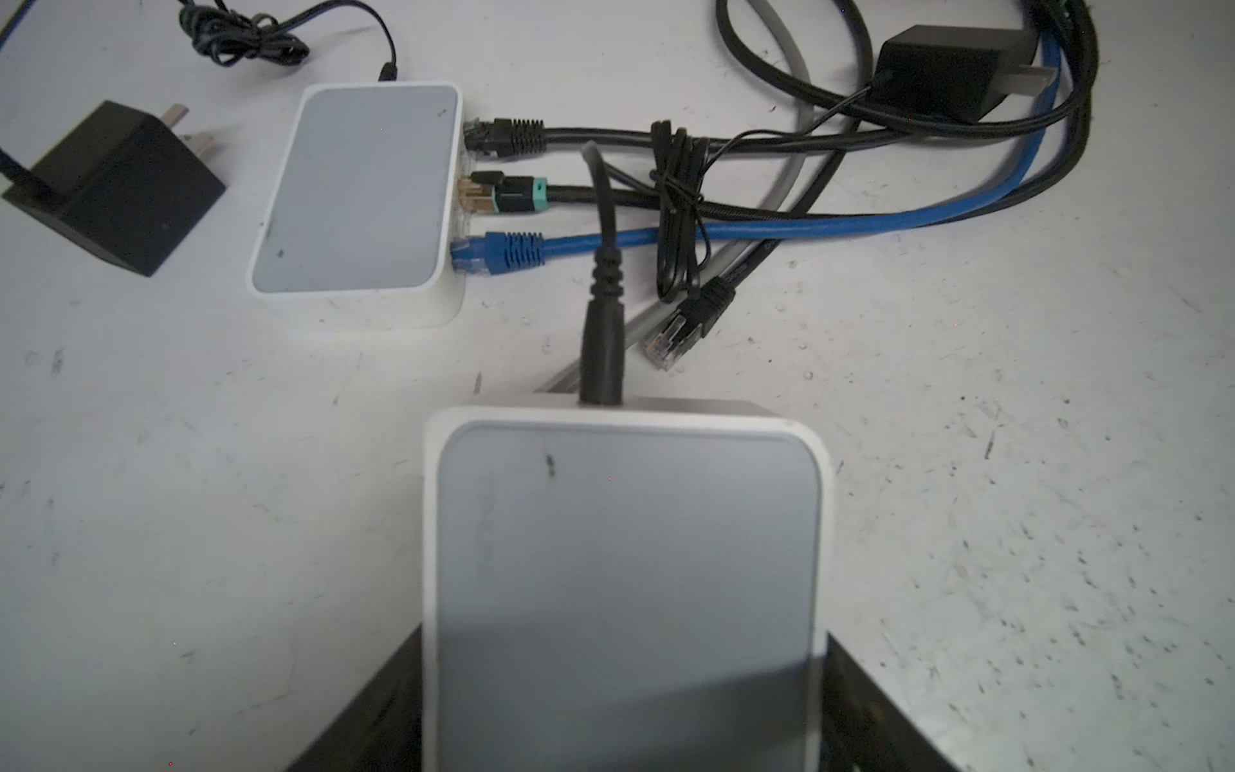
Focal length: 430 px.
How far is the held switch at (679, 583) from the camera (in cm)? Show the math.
Actual size ≈ 6.5 cm
Opposite edges: (423, 582), (832, 585)
Size in pixels = sqrt((832 - 423)^2 + (585 - 582)^2) = 409 px
Distance = focal length * actual size / size in pixels = 430 * 6.5 / 409 = 6.8 cm
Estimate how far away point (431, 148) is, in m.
0.18
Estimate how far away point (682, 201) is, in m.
0.17
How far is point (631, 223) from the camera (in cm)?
19.2
